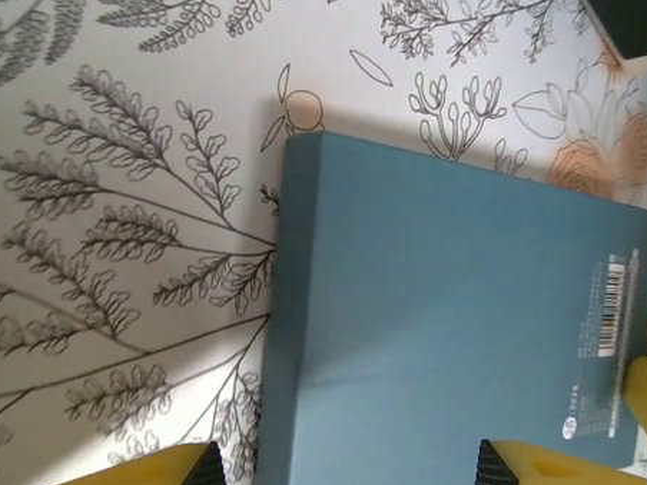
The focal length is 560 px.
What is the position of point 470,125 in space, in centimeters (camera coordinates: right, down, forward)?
(4.0, -3.2, 15.2)

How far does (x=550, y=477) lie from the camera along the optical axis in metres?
0.073

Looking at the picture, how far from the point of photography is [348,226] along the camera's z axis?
4.46 inches

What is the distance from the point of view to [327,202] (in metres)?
0.110

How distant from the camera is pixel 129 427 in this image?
0.107 metres

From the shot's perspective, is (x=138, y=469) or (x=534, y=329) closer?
(x=138, y=469)

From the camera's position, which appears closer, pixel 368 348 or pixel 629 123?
pixel 368 348

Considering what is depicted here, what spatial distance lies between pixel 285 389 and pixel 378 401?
0.071ft

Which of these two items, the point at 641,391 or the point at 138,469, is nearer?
the point at 138,469

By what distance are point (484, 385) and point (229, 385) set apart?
2.58 inches

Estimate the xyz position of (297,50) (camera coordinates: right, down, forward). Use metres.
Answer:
(-0.006, -0.041, 0.122)

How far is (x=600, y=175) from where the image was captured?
0.188 m

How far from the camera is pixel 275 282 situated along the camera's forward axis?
0.120 meters

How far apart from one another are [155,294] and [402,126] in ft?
0.236

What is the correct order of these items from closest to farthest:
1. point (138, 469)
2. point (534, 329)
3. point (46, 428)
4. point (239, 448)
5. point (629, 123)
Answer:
point (138, 469) < point (46, 428) < point (239, 448) < point (534, 329) < point (629, 123)

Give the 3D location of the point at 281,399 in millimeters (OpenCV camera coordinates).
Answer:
(-9, 32, 114)

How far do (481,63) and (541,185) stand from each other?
0.122 ft

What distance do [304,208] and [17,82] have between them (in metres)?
0.054

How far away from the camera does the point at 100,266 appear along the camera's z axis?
10.3 centimetres

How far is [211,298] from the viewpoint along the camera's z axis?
115 millimetres

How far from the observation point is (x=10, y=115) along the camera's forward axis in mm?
94

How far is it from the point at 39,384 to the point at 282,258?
0.051 meters

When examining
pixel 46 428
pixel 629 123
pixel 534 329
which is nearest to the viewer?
pixel 46 428
